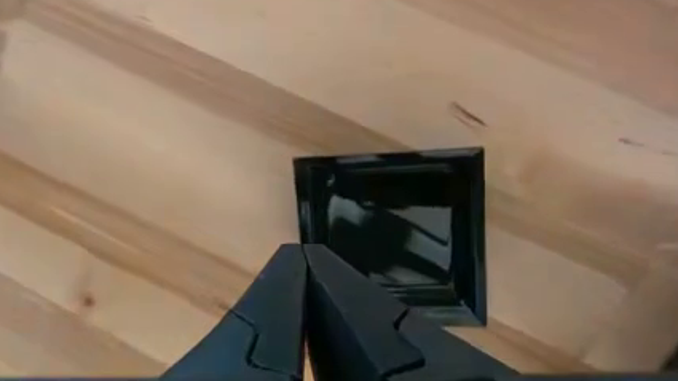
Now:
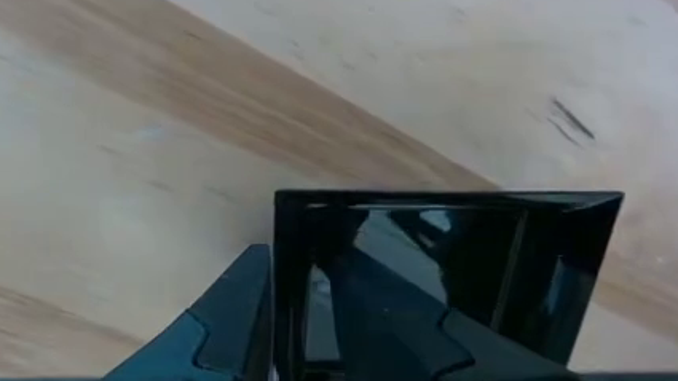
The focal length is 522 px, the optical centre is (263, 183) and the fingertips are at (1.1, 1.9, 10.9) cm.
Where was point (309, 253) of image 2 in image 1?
[321, 198]
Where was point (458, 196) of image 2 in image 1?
[396, 156]
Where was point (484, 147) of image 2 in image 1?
[410, 130]
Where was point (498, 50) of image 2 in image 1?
[411, 78]
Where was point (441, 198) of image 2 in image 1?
[389, 160]
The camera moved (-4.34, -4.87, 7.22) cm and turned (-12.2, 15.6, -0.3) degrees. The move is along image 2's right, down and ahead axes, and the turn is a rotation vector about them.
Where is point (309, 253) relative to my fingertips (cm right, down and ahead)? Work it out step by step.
Match in image 1: (321, 198)
Lens distortion: small
Without the rotation = (321, 198) rotated by (12.2, -15.6, 0.3) degrees = (177, 85)
Shift in y = 85 - 253 = -168 px
Pixels from centre = 85 - 183 = -98 px
Depth = (focal length × move down - pixels from centre × move ahead) / shift = (522 × (-4.87) - (-98) × 7.22) / (-168) = (-2542.14 - (-707.56)) / (-168) = -1834.58 / (-168) = 10.9 cm
Right of the camera = (x - centre x) × depth / focal length = (309 - 263) × 10.9 / 522 = 1.0 cm
Down from the camera = (y - centre y) × depth / focal length = (253 - 183) × 10.9 / 522 = 1.5 cm
From the fingertips = (right, down, depth) - fingertips = (1.0, 1.5, 10.9) - (1.1, 1.9, 10.9) = (-0.1, -0.4, 0.0) cm
Would closing now pinch that exact spot? yes
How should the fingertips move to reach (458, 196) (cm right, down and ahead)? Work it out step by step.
Match in image 1: (396, 156)
Lens distortion: small
Without the rotation = (396, 156) rotated by (12.2, -15.6, 0.3) degrees = (253, 44)
Shift in x = 253 - 458 = -205 px
Pixels from centre = 253 - 263 = -10 px
Depth = (focal length × move right - pixels from centre × move ahead) / shift = (522 × (-4.34) - (-10) × 7.22) / (-205) = (-2265.48 - (-72.2)) / (-205) = -2193.28 / (-205) = 10.7 cm
Right of the camera = (x - centre x) × depth / focal length = (458 - 263) × 10.7 / 522 = 4.0 cm
Down from the camera = (y - centre y) × depth / focal length = (196 - 183) × 10.7 / 522 = 0.3 cm
From the fingertips = (right, down, depth) - fingertips = (4.0, 0.3, 10.7) - (1.1, 1.9, 10.9) = (2.9, -1.6, -0.2) cm
Would closing now pinch that exact spot? maybe
